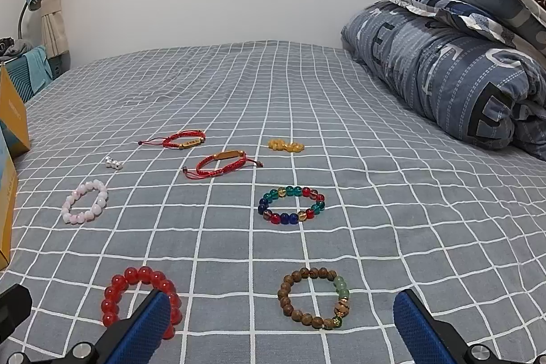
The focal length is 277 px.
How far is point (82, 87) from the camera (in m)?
0.79
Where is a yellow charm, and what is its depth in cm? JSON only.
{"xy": [285, 146], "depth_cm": 40.3}
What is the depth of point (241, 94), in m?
0.67
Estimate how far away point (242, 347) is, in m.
0.17
